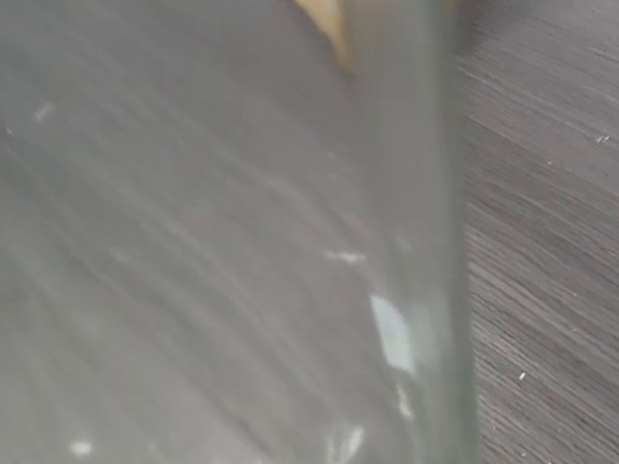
Question: Figure out whether the spot at (x=570, y=363) or the spot at (x=574, y=61) is nearer the camera.
Answer: The spot at (x=570, y=363)

Question: Figure out whether the spot at (x=610, y=168) or the spot at (x=533, y=82) is nearer the camera.
Answer: The spot at (x=610, y=168)

Question: Figure out whether the spot at (x=571, y=118) or the spot at (x=588, y=5) is nearer the camera.
Answer: The spot at (x=571, y=118)

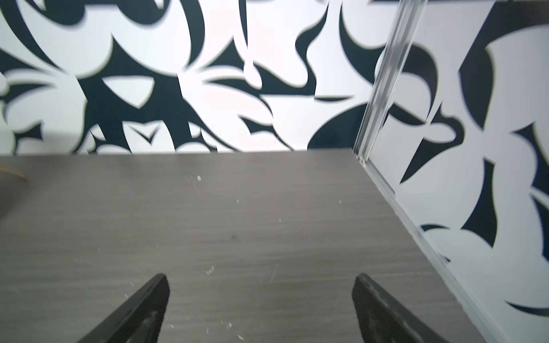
Question: Figure out whether the spot at (x=403, y=166) or the spot at (x=157, y=286) is nearer the camera.
Answer: The spot at (x=157, y=286)

Question: Figure out whether the spot at (x=240, y=123) or the spot at (x=282, y=43) is nearer the camera.
Answer: The spot at (x=282, y=43)

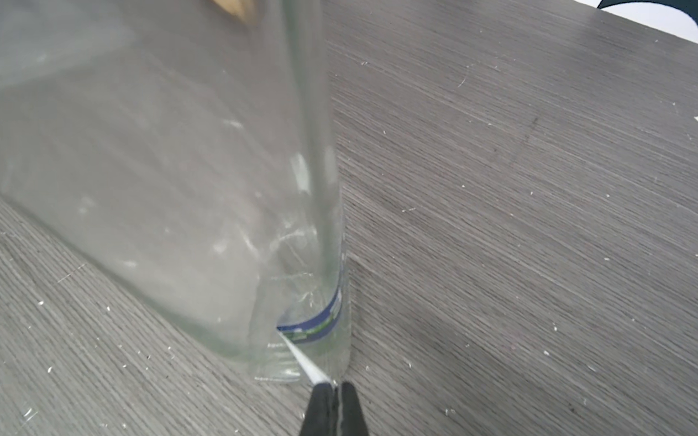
Question: Figure out whether the spot at (x=369, y=210) or the spot at (x=465, y=349) is nearer the camera.
Answer: The spot at (x=465, y=349)

Question: Figure out whether the spot at (x=136, y=301) or the spot at (x=449, y=86) is nearer the camera.
Answer: The spot at (x=136, y=301)

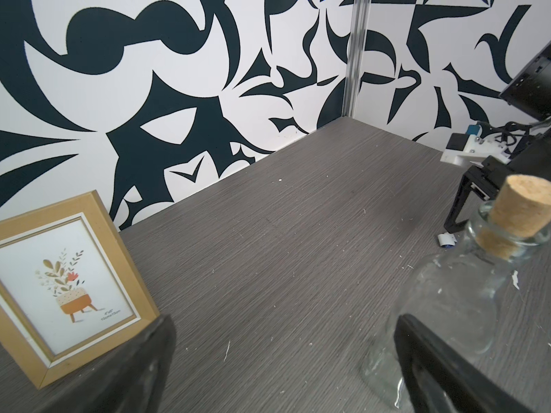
Question: Figure out whether the spot at (x=191, y=211) or the spot at (x=465, y=252) is nearer the camera.
Answer: The spot at (x=465, y=252)

Question: Figure out whether the spot at (x=32, y=61) or the spot at (x=381, y=399) is nearer the camera.
Answer: The spot at (x=381, y=399)

